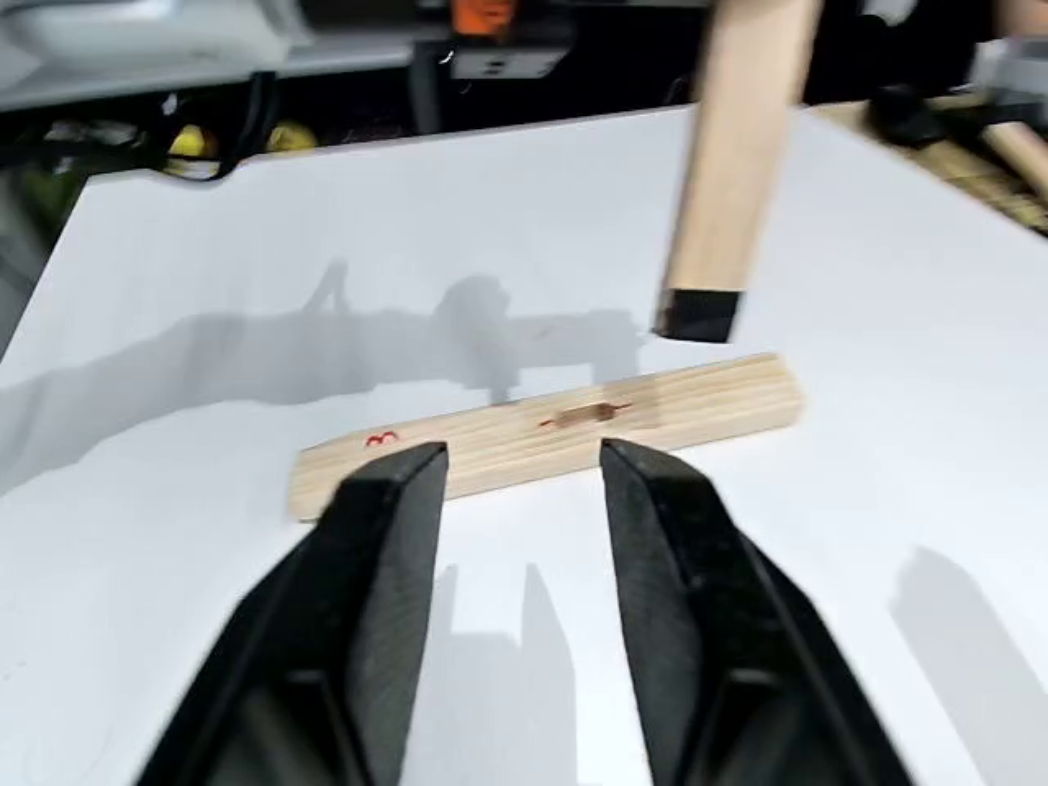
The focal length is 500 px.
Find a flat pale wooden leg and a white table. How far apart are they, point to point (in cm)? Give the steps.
Flat pale wooden leg: pixel (704, 403), depth ≈ 23.8 cm
White table: pixel (195, 279), depth ≈ 33.3 cm
Gap across the image ≈ 31.9 cm
Depth gap = 33.3 − 23.8 = 9.5 cm
Straight-line distance = √(gap across the image² + depth gap²) = √(31.9² + 9.5²) = 33.3 cm
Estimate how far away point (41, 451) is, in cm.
24.6
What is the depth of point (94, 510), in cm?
22.5
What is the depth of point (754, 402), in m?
0.239
